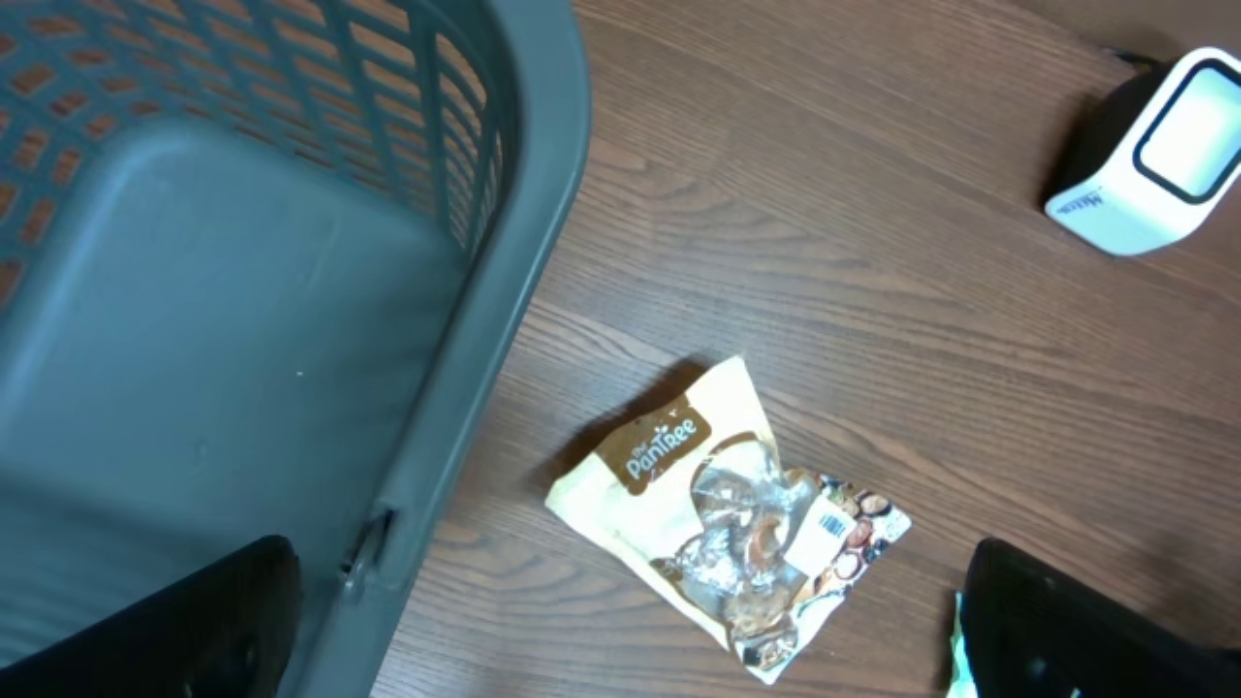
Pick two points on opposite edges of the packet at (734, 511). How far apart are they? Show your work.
Real size: about 19.6 cm
Opposite edges: (633, 423), (840, 604)
Apparent size = sqrt((840 - 633)^2 + (604 - 423)^2) = 275 px
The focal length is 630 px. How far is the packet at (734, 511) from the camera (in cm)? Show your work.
Distance = focal length * real size / apparent size = 630 * 19.6 / 275 = 44.9 cm
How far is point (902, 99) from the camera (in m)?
0.490
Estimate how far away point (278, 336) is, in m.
0.394
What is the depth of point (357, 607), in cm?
15.1
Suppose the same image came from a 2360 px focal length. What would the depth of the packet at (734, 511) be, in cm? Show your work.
Distance = focal length * real size / apparent size = 2360 * 19.6 / 275 = 168.2 cm
